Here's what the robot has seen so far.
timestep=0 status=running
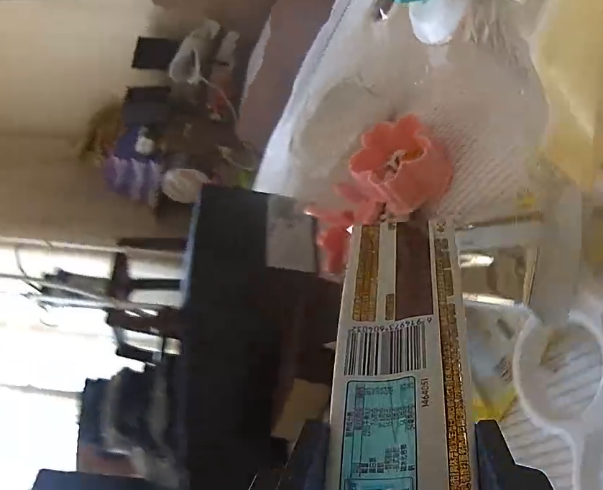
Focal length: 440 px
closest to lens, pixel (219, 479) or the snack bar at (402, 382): the snack bar at (402, 382)
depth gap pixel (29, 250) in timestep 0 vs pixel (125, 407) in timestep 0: 0.3 m
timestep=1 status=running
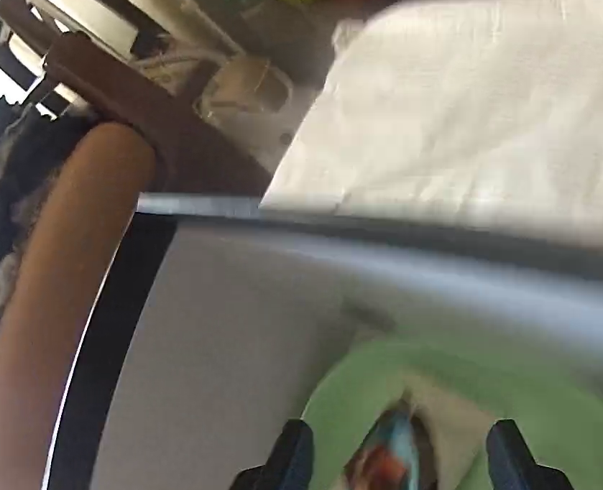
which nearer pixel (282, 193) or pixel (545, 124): pixel (545, 124)
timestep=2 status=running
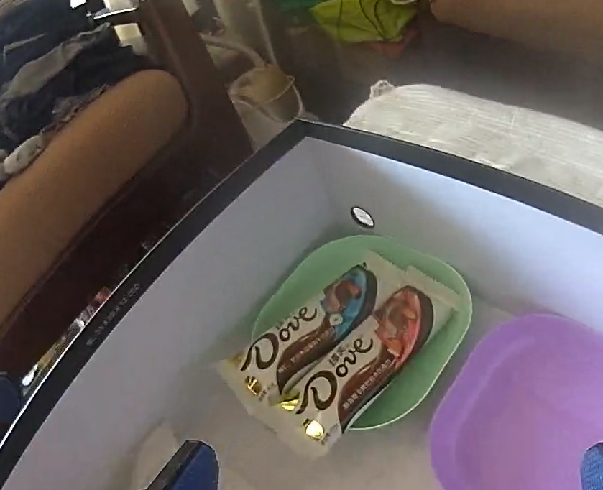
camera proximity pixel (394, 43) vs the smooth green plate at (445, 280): the smooth green plate at (445, 280)
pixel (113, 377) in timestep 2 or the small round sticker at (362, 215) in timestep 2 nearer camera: pixel (113, 377) in timestep 2
